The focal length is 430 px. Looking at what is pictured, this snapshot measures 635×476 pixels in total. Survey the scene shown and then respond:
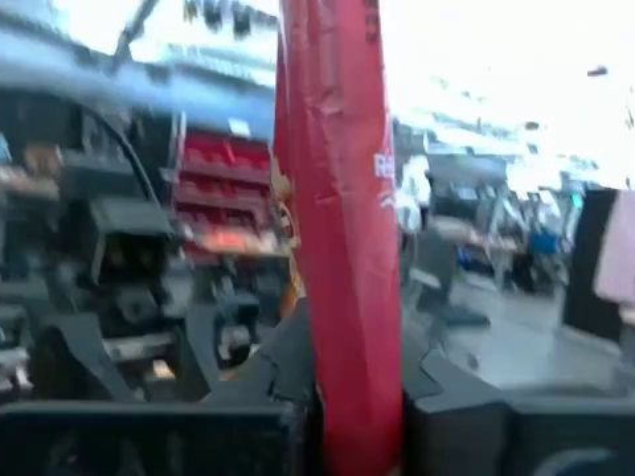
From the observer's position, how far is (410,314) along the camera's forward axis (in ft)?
11.387

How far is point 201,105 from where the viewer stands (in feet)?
12.900

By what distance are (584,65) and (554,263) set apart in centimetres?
205.6

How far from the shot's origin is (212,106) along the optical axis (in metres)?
3.971

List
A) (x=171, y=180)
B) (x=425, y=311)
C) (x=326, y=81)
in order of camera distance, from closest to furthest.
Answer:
(x=326, y=81) → (x=425, y=311) → (x=171, y=180)

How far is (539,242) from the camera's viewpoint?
4.906m

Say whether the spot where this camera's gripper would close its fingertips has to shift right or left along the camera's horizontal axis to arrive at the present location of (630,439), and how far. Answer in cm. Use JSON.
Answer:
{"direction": "right", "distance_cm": 2.4}

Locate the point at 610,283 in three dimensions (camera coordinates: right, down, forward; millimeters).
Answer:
(2369, 372, 3634)

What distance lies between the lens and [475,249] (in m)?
4.944

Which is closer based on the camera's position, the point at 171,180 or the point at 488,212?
the point at 171,180

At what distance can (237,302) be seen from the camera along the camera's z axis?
315 mm

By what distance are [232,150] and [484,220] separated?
287.0 cm

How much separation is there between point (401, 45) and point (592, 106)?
6.527ft

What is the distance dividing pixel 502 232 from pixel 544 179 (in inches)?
27.58

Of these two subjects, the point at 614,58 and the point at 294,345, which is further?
the point at 614,58

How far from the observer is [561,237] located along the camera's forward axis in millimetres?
4865

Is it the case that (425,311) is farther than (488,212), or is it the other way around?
(488,212)

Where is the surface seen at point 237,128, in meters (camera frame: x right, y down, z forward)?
(-0.781, -1.054, 4.072)

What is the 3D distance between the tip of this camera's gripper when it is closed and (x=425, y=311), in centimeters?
340.4

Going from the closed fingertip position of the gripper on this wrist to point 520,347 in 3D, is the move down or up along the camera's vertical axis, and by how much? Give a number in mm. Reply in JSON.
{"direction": "down", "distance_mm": 988}

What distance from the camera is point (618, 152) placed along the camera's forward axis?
4.507 metres

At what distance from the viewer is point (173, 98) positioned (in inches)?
150.96

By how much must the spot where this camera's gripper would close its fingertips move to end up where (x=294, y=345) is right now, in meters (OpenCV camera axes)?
(-0.006, 0.000, -0.034)

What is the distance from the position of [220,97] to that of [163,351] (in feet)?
13.362

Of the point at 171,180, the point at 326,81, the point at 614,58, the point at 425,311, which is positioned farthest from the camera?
the point at 614,58

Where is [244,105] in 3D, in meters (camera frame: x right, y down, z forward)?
(-0.720, -1.290, 4.093)
